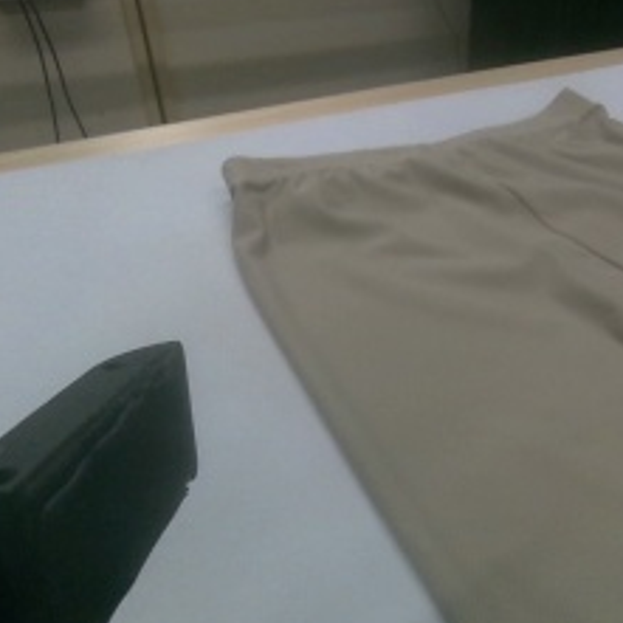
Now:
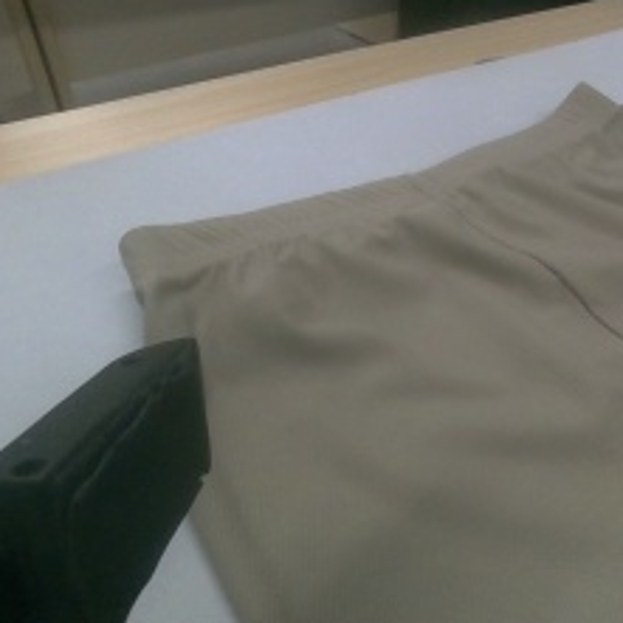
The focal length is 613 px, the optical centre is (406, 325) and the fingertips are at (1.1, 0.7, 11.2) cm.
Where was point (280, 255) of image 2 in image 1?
[323, 175]
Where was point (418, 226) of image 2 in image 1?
[421, 165]
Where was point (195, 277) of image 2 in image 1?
[268, 184]
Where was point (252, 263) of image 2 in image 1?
[304, 178]
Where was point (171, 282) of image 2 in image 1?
[252, 184]
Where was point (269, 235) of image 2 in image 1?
[318, 165]
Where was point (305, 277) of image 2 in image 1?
[340, 189]
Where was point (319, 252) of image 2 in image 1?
[350, 176]
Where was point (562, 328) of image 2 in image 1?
[517, 228]
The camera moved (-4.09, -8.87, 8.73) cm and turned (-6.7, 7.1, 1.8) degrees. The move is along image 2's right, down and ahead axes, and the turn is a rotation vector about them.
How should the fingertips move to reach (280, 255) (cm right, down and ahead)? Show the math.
Same point in image 1: (323, 175)
Lens distortion: small
With the camera's turn undone = (323, 175) rotated by (6.7, -7.1, -1.8) degrees = (233, 95)
Parallax in y = 95 − 255 = -160 px
Pixels from centre = 95 − 325 = -230 px
Depth = (focal length × move down − pixels from centre × move ahead) ÷ parallax = (613 × (-8.87) − (-230) × 8.73) ÷ (-160) = (-5437.31 − (-2007.9)) ÷ (-160) = -3429.41 ÷ (-160) = 21.4 cm
Right of the camera = (x − centre x) × depth ÷ focal length = (280 − 406) × 21.4 ÷ 613 = -4.4 cm
Down from the camera = (y − centre y) × depth ÷ focal length = (255 − 325) × 21.4 ÷ 613 = -2.4 cm
From the fingertips = (right, down, depth) − fingertips = (-4.4, -2.4, 21.4) − (1.1, 0.7, 11.2) = (-5.5, -3.1, 10.2) cm
Between the fingers? no
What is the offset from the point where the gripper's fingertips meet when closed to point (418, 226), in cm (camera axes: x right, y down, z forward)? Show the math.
Same point in image 1: (421, 165)
Lens distortion: small
With the camera's turn undone = (421, 165) rotated by (6.7, -7.1, -1.8) degrees = (337, 85)
Parallax in y = 85 − 226 = -141 px
Pixels from centre = 85 − 325 = -240 px
Depth = (focal length × move down − pixels from centre × move ahead) ÷ parallax = (613 × (-8.87) − (-240) × 8.73) ÷ (-141) = (-5437.31 − (-2095.2)) ÷ (-141) = -3342.11 ÷ (-141) = 23.7 cm
Right of the camera = (x − centre x) × depth ÷ focal length = (418 − 406) × 23.7 ÷ 613 = 0.5 cm
Down from the camera = (y − centre y) × depth ÷ focal length = (226 − 325) × 23.7 ÷ 613 = -3.8 cm
From the fingertips = (right, down, depth) − fingertips = (0.5, -3.8, 23.7) − (1.1, 0.7, 11.2) = (-0.6, -4.5, 12.5) cm
Between the fingers? no
